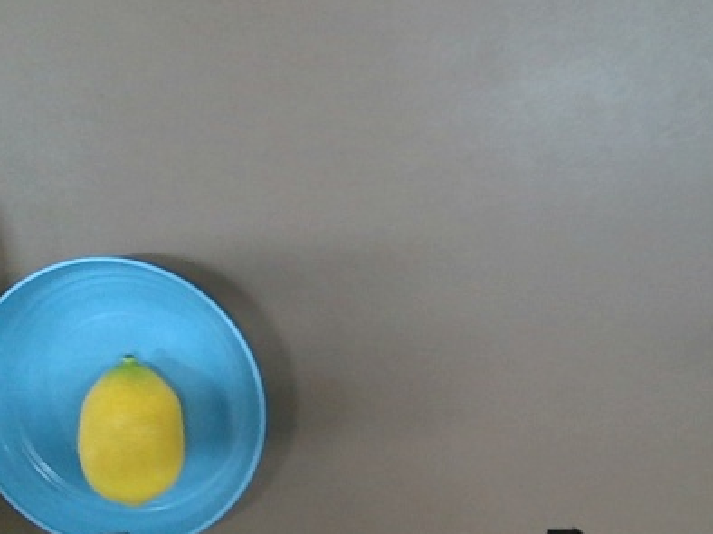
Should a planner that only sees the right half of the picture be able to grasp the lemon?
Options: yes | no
no

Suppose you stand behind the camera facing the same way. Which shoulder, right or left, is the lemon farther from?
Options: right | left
right

